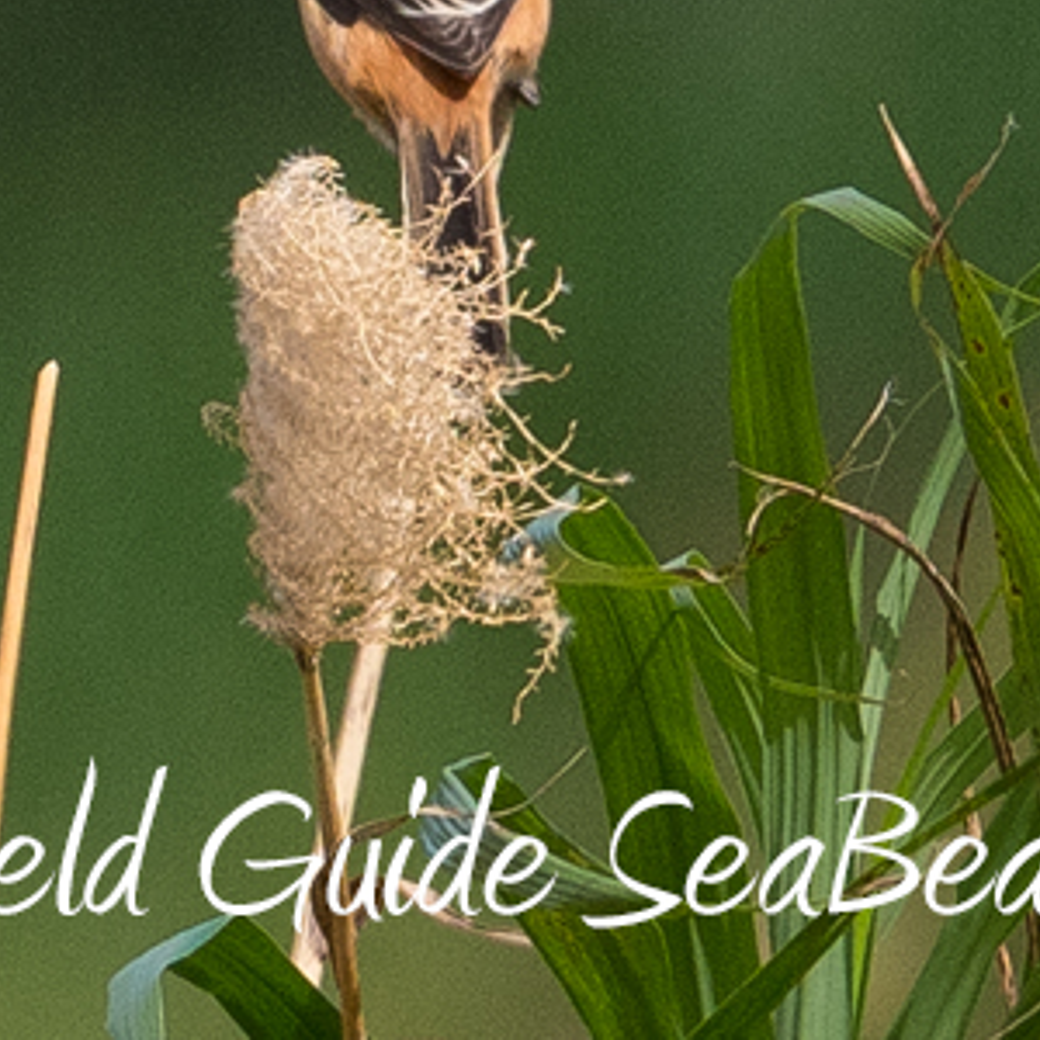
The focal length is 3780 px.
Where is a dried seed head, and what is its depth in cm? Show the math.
Position in the image: (376, 428)
Edge pixels: (299, 157), (435, 639)
Size in the image = √((435 - 299)² + (639 - 157)²) = 501 px
Real size ≈ 11.1 cm
Depth = focal length × real size / size in the image = 3780 × 11.1 / 501 = 83.7 cm
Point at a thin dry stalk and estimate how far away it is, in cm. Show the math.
Position in the image: (348, 774)
Edge pixels: (306, 975), (376, 643)
Size in the image = √((376 - 306)² + (975 - 643)²) = 339 px
Real size ≈ 8.2 cm
Depth = focal length × real size / size in the image = 3780 × 8.2 / 339 = 91.4 cm
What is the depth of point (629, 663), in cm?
92.9
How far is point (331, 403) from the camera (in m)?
0.832
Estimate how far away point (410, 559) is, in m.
0.829
